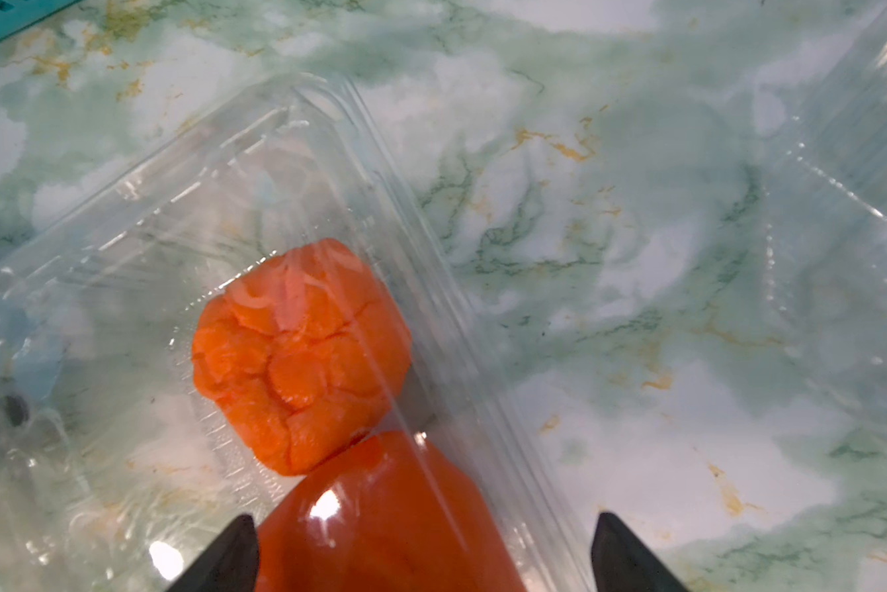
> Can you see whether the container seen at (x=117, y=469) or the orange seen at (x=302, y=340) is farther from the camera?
The container.
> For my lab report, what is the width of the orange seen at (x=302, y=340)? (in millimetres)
About 59 millimetres.
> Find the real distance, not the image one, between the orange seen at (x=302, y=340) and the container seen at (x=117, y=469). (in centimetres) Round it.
About 12 centimetres.
